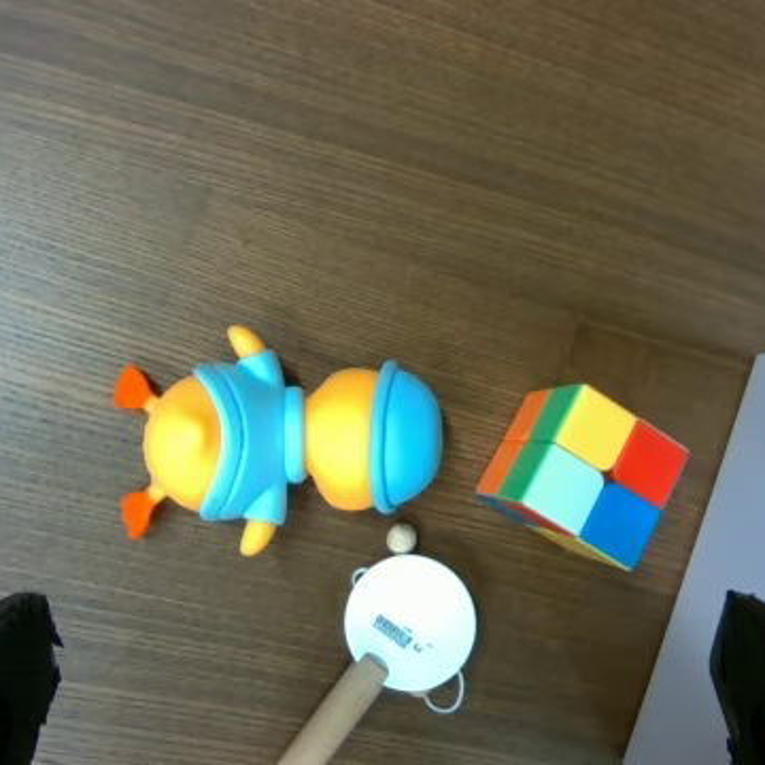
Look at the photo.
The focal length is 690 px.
1. Someone directly behind the camera, looking where it looks, wants to face the blue-and-orange toy. Should they turn left or right?
Left
2. From the camera's view, does putting your hand on the left side of the colour cube at <583, 470> and pushing move the colour cube at <583, 470> toward the wooden handle?
No
3. If the blue-and-orange toy were slid left in the camera's view with the gripper held still, would the two get closer?
No
4. From the camera's view, does putting your hand on the right side of the wooden handle and pushing move the wooden handle toward the colour cube at <583, 470>?
No
